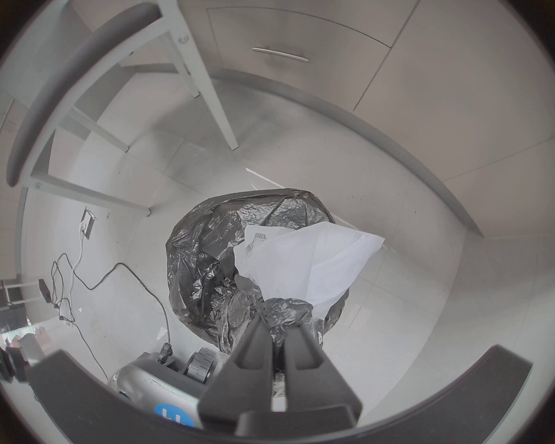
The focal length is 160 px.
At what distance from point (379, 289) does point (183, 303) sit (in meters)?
0.549

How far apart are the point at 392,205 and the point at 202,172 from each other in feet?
2.113

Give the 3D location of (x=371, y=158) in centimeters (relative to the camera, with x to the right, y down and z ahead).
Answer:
(33.4, -22.3, 49.0)

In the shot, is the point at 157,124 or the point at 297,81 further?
the point at 157,124

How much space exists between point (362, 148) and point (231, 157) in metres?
0.449

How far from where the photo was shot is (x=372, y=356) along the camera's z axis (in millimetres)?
416

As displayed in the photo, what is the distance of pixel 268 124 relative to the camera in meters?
0.491

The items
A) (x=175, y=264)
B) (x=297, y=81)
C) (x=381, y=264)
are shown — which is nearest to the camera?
(x=175, y=264)

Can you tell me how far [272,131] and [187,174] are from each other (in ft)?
1.034

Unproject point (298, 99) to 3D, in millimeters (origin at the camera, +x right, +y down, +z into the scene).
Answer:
(74, -426, 466)

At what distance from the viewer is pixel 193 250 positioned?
0.182 m

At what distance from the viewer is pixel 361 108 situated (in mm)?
343

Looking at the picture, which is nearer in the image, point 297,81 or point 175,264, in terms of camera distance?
point 175,264

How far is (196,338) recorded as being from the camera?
402 mm

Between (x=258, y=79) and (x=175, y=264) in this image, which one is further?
(x=258, y=79)

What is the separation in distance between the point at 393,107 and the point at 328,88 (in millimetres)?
172

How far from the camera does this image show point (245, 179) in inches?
18.36

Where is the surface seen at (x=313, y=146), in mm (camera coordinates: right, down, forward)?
(119, -248, 487)

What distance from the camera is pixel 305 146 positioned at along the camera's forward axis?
48.5 cm

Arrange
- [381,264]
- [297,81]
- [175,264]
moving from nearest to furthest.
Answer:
[175,264] → [297,81] → [381,264]

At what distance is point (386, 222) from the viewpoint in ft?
1.538

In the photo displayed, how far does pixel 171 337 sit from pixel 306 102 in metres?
0.930

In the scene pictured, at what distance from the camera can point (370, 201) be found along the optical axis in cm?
47.4
